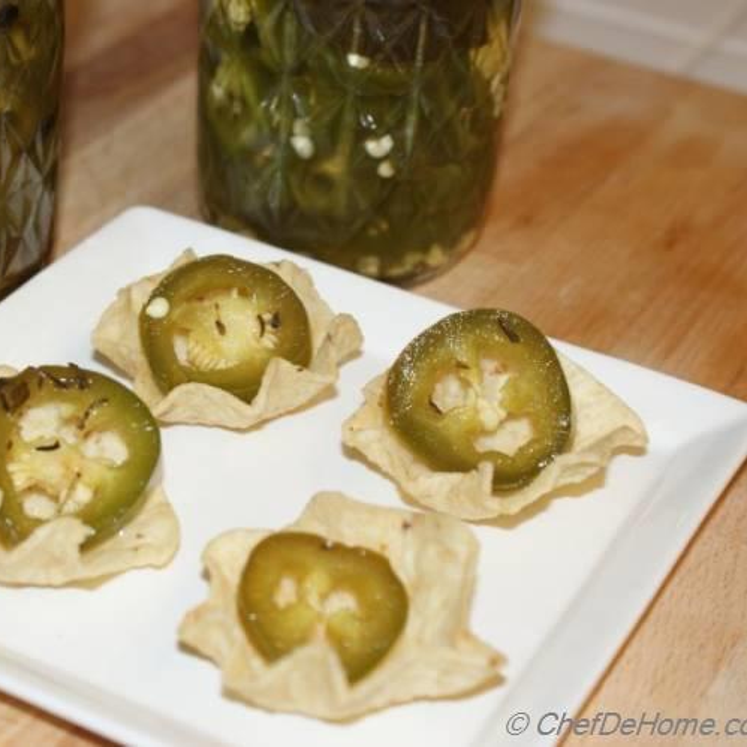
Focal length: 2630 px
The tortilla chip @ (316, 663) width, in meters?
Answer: I'd say 0.045 meters.
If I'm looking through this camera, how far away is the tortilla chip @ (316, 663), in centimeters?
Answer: 39.0 centimeters.
